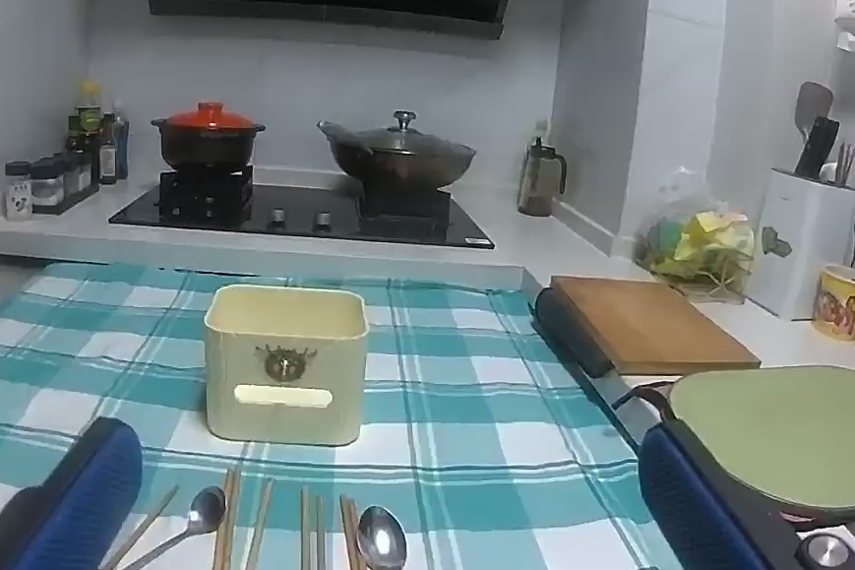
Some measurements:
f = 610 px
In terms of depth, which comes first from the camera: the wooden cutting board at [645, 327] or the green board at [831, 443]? the green board
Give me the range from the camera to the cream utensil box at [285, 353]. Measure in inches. 22.1 in
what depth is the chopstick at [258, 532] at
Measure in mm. 456 mm
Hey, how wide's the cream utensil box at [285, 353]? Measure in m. 0.156 m
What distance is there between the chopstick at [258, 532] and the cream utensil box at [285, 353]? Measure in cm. 17.3 cm
